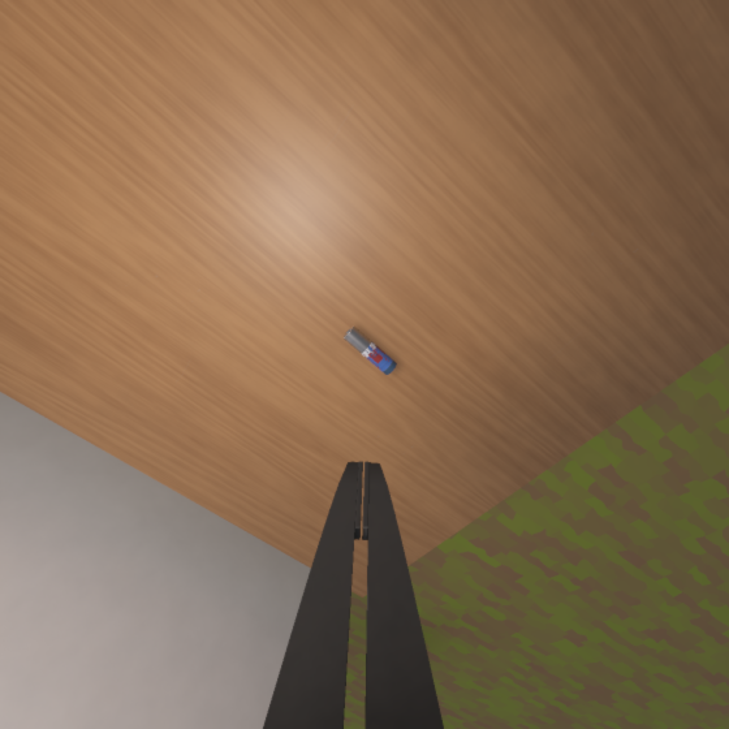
Which would the camera see as farther away: the point at [516, 68] or the point at [1, 284]?
point at [1, 284]
distance from camera to the battery at pixel [370, 350]? (in cm)
34.6
Estimate the camera's range to the point at [60, 258]. (in cm)
34.3
I'd like the distance from the camera to the point at [124, 266]. (in cm)
34.2
Compute the depth of the point at [566, 402] in camera coordinates. (in cm)
37.8
Length of the straight line joining the battery at pixel [370, 350] and the point at [561, 164]? (in cm)
24.3
Which is farther from the spot the photo was taken from, the point at [60, 704] or the point at [561, 164]?
point at [60, 704]
